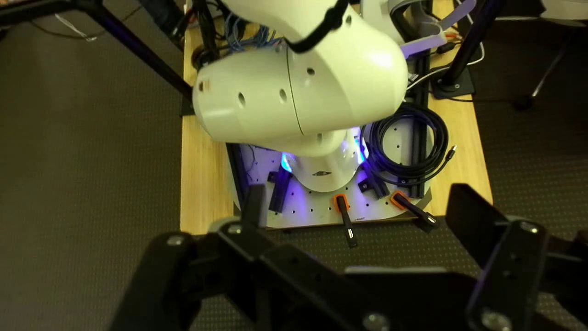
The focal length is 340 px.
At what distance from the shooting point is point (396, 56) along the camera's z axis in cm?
33.4

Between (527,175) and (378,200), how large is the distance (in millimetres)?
1034

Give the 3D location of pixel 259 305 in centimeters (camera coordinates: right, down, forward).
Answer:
(-1.1, 4.1, 9.8)

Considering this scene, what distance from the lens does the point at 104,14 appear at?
1.700 feet

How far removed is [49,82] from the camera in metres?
2.02

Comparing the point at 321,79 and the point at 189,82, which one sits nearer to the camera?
the point at 321,79

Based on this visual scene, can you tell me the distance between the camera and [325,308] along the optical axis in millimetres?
73

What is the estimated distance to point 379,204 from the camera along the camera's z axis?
72.2 cm

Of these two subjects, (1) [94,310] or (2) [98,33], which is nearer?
(1) [94,310]

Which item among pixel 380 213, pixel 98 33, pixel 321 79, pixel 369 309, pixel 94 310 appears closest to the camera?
pixel 369 309

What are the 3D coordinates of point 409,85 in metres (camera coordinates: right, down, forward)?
(0.248, -0.177, 0.740)

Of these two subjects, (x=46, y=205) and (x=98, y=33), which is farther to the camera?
(x=98, y=33)

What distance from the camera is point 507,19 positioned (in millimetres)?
1512

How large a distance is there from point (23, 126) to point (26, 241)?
0.68 metres

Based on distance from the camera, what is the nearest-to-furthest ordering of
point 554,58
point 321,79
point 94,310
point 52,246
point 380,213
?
point 321,79
point 380,213
point 554,58
point 94,310
point 52,246

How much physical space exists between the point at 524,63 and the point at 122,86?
80.43 inches

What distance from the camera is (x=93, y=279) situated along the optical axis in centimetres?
165.0

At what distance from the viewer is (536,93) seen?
4.803 ft

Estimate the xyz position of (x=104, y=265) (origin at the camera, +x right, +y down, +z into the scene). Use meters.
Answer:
(-0.942, 0.486, 1.658)

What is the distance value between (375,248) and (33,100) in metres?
2.12

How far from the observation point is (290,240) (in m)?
1.51

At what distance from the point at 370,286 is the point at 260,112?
0.32m

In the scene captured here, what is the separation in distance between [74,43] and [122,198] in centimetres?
107.2
